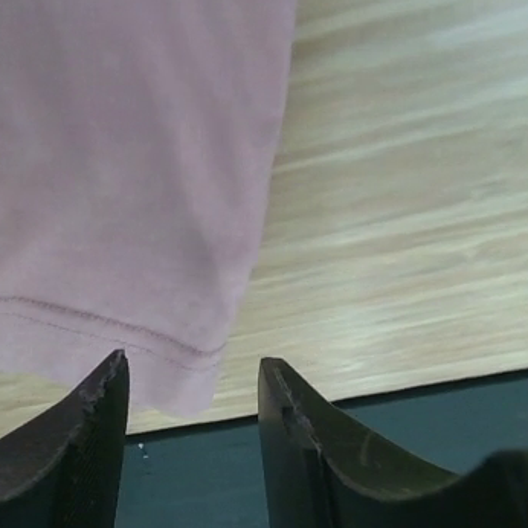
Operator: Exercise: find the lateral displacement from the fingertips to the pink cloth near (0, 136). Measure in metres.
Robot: 0.054 m left
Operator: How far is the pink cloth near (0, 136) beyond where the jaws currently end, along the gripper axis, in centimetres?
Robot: 5.8 cm
